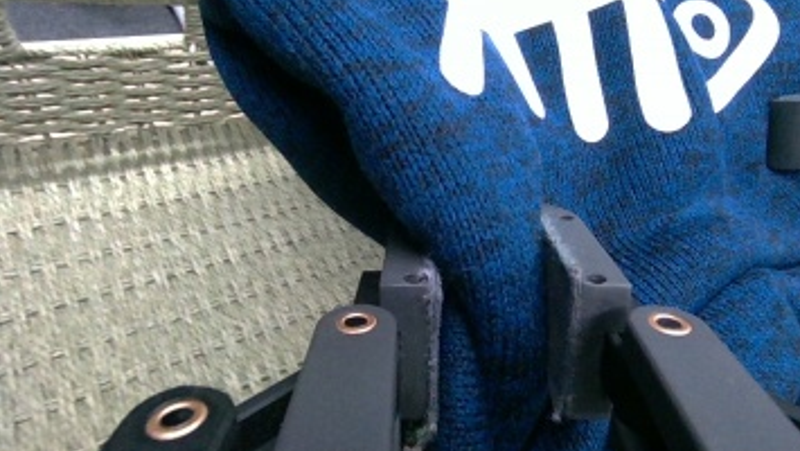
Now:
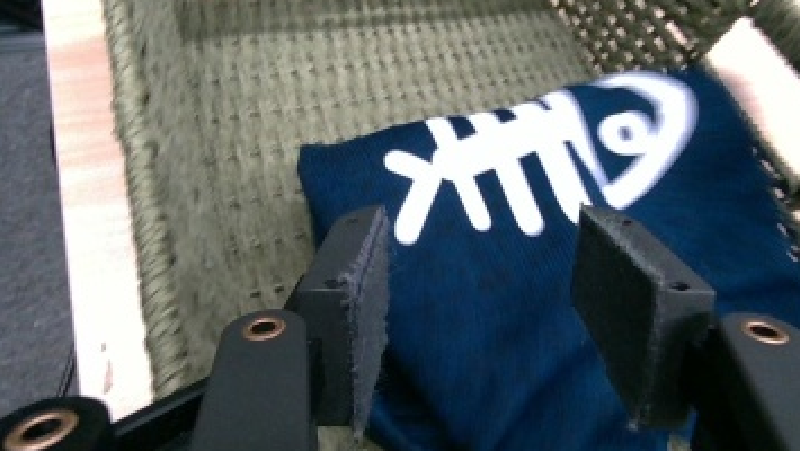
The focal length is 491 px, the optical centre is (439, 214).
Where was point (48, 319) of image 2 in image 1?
out of view
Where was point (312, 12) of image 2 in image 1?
[48, 160]
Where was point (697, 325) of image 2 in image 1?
on the gripper
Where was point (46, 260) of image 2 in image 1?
out of view
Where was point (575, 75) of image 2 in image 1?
hidden
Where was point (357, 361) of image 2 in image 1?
on the gripper
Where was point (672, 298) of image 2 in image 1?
on the gripper
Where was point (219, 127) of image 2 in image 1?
out of view
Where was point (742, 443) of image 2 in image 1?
on the gripper
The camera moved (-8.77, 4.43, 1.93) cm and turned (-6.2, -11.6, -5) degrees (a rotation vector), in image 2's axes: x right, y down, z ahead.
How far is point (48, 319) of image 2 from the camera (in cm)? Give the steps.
Match in image 1: out of view, so can't triangulate
Estimated depth ≈ 89.8 cm
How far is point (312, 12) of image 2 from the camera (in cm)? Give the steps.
Match in image 1: (48, 160)
Lens distortion: small
With the camera's turn undone = (48, 160) rotated by (6.2, 11.6, 5) degrees = (191, 89)
Shift in x = 191 - 312 = -121 px
Pixels from centre = 191 - 439 = -248 px
Depth = (focal length · move right - pixels from centre · move ahead) / shift = (491 · (-8.77) - (-248) · 1.93) / (-121) = (-4306.07 - (-478.64)) / (-121) = -3827.43 / (-121) = 31.6 cm
